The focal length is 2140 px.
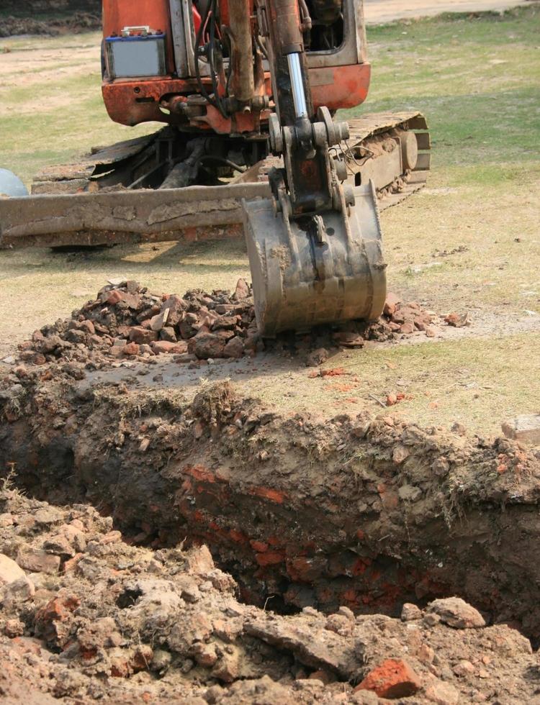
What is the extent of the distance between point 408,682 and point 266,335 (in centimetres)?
626

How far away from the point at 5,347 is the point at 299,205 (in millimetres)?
3415

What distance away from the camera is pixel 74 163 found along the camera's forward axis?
75.5 ft

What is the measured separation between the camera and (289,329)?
44.2ft

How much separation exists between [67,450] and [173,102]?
29.6 feet

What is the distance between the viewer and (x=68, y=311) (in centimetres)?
1711

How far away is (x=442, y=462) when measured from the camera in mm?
10094

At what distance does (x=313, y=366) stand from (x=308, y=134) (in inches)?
59.3

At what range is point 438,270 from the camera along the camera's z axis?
17.2m

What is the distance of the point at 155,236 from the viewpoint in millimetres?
19891

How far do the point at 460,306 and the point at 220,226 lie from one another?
4767 mm

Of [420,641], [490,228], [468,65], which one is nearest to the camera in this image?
[420,641]

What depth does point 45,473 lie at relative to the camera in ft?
42.5

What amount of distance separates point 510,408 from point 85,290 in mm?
7683

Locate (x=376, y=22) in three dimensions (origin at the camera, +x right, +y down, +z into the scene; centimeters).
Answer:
(258, -803, 5212)

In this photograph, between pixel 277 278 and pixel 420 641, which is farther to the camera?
pixel 277 278

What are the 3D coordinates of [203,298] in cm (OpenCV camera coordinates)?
(-48, -39, 1530)

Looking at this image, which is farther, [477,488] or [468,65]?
[468,65]

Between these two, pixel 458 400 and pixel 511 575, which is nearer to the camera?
pixel 511 575

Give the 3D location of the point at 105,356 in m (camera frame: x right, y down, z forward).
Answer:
(-1.08, 0.03, 14.05)

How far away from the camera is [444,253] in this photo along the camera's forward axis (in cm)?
1819

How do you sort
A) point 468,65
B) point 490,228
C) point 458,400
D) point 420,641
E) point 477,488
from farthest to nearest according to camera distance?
point 468,65 → point 490,228 → point 458,400 → point 477,488 → point 420,641

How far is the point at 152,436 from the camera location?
12.0 meters
